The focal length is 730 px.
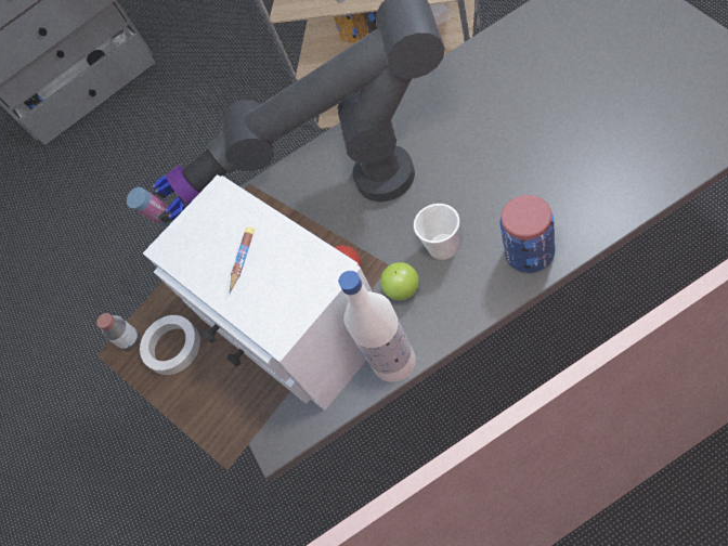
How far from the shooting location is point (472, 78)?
59.29 inches

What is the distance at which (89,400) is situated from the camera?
2.176 m

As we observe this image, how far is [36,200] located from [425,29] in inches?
79.54

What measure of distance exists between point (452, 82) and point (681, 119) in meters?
0.450

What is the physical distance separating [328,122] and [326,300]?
150.2 centimetres

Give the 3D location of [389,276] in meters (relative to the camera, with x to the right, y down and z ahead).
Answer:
(0.044, 0.007, 1.259)

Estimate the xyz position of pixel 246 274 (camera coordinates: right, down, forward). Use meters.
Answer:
(-0.183, 0.003, 1.128)

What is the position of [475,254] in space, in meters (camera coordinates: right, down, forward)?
(0.199, -0.034, 1.309)

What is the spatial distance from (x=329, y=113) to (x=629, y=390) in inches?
67.47

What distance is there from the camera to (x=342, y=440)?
1.926 metres

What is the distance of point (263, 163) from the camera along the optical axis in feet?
4.493

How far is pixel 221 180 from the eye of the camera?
123.3 centimetres

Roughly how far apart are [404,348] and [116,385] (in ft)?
4.326

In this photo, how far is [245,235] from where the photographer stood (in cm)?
114.5

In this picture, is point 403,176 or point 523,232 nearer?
point 523,232

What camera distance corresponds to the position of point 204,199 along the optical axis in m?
1.222

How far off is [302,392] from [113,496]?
1.091 metres

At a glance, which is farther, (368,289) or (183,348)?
(183,348)

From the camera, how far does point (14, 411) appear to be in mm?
2223

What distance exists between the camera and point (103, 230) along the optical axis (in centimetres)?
249.1
